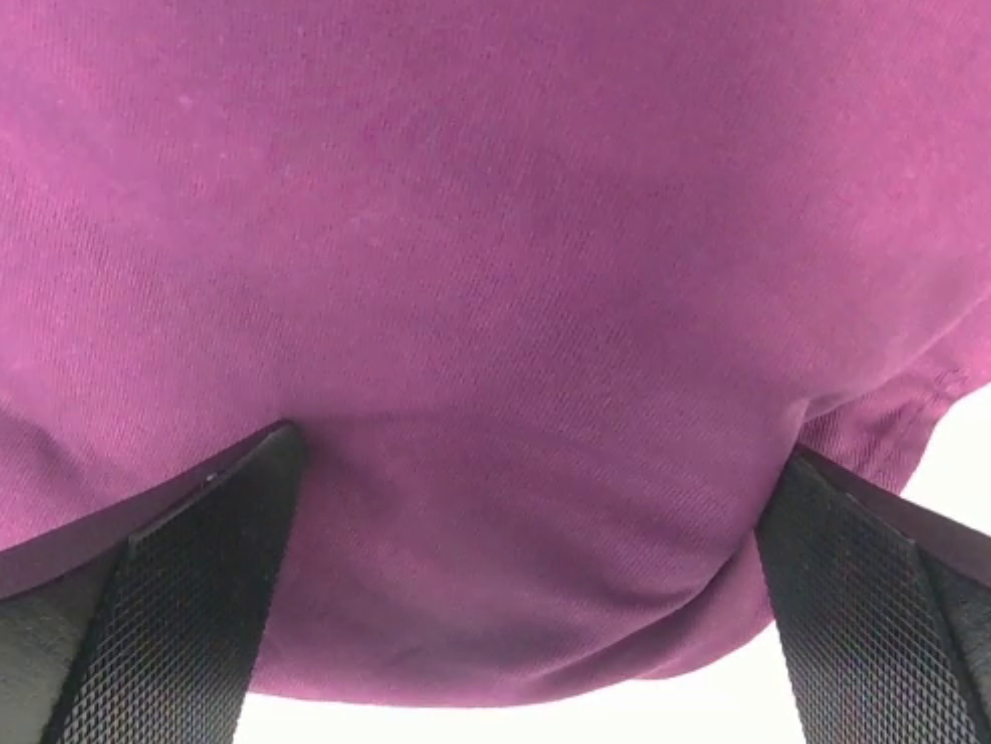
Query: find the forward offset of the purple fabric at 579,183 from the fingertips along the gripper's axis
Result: about 0.4 in
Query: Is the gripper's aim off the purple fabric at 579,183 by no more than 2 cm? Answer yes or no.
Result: no
